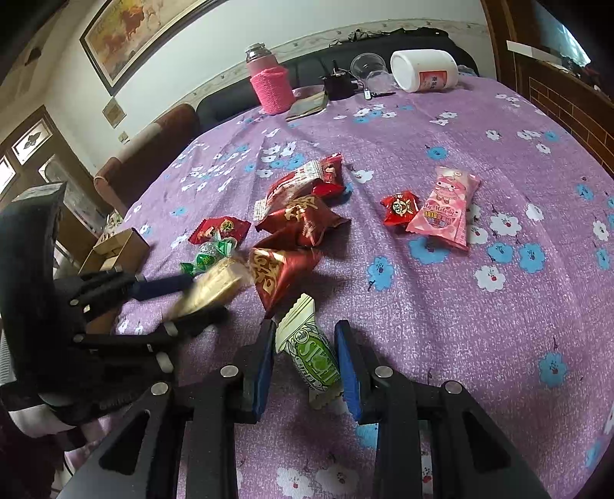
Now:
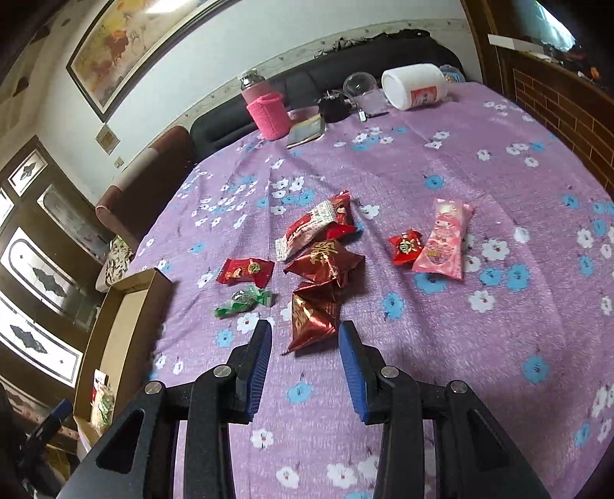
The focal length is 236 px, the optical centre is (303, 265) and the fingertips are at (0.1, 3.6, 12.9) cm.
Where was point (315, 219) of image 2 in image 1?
[299, 176]
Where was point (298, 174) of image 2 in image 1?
[291, 139]
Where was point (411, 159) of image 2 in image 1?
[414, 131]
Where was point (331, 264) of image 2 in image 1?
[307, 219]
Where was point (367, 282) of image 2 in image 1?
[350, 246]
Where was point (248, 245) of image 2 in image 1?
[227, 206]
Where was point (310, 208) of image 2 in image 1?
[297, 168]
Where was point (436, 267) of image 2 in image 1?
[435, 231]
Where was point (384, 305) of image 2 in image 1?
[369, 273]
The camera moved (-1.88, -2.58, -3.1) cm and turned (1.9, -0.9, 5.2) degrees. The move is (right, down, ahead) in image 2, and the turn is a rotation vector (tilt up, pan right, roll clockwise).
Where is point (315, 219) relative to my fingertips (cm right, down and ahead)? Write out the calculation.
Match in image 1: (299, 176)
Lens distortion: too large to triangulate
Depth by eye ≈ 23.1 cm
Right of the camera = (x - centre x) · depth / focal length = (315 - 303) · 23.1 / 236 = 1.2 cm
Down from the camera = (y - centre y) · depth / focal length = (219 - 265) · 23.1 / 236 = -4.5 cm
From the fingertips = (right, down, depth) - fingertips = (1.2, -4.5, 23.1) - (0.1, 3.6, 12.9) = (1.1, -8.1, 10.2) cm
If I closed now, would that point be between the fingertips? no
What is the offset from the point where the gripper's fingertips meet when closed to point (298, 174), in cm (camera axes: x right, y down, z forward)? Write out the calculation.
Match in image 1: (291, 139)
Lens distortion: too large to triangulate
Depth by eye ≈ 32.7 cm
Right of the camera ≈ -0.7 cm
Down from the camera ≈ -13.3 cm
From the fingertips = (right, down, depth) - fingertips = (-0.7, -13.3, 32.7) - (0.1, 3.6, 12.9) = (-0.8, -16.9, 19.8) cm
If I closed now, would that point be between the fingertips? no
